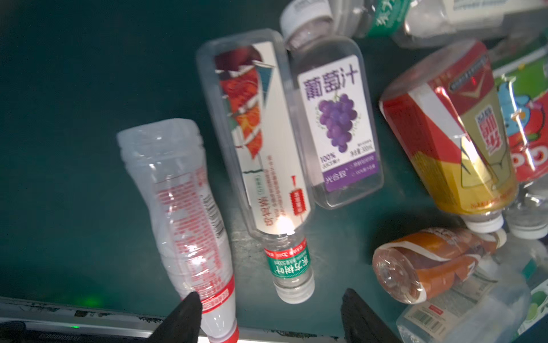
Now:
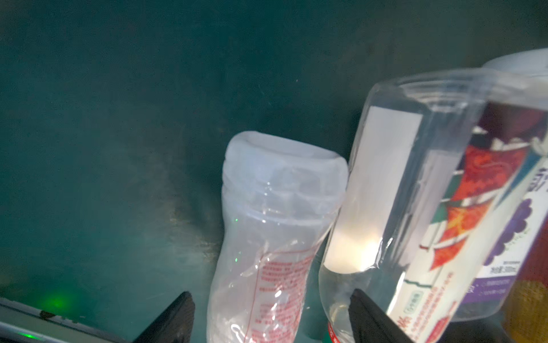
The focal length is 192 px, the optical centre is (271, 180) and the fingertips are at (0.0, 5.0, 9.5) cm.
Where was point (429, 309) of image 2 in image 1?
[274, 186]
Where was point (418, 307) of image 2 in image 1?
[265, 187]
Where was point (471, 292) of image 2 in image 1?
[344, 175]
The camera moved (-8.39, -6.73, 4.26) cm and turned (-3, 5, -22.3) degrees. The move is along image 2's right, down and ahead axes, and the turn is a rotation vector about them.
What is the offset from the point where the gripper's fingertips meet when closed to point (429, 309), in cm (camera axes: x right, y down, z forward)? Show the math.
In image 1: (274, 186)
Lens distortion: small
Corrected for the turn = (274, 186) rotated by (3, -5, 22.3) degrees = (257, 174)
Shift in x = 257 - 429 = -172 px
Pixels from centre = 257 - 271 = -14 px
Depth = (focal length * move right - pixels from centre * move ahead) / shift = (192 * (-8.39) - (-14) * 4.26) / (-172) = (-1610.88 - (-59.64)) / (-172) = -1551.24 / (-172) = 9.0 cm
Right of the camera ≈ 7.5 cm
Down from the camera ≈ 5.6 cm
Offset = (right, down, depth) - fingertips = (7.5, 5.6, 9.0) - (0.0, 5.0, 9.5) = (7.5, 0.6, -0.5) cm
Between the fingers? no
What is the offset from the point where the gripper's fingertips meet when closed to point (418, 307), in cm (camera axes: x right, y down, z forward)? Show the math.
In image 1: (265, 187)
Lens distortion: small
Corrected for the turn = (265, 187) rotated by (3, -5, 22.3) degrees = (248, 171)
Shift in x = 248 - 418 = -170 px
Pixels from centre = 248 - 271 = -23 px
Depth = (focal length * move right - pixels from centre * move ahead) / shift = (192 * (-8.39) - (-23) * 4.26) / (-170) = (-1610.88 - (-97.98)) / (-170) = -1512.9 / (-170) = 8.9 cm
Right of the camera ≈ 6.9 cm
Down from the camera ≈ 5.5 cm
Offset = (right, down, depth) - fingertips = (6.9, 5.5, 8.9) - (0.0, 5.0, 9.5) = (6.9, 0.5, -0.6) cm
Between the fingers? no
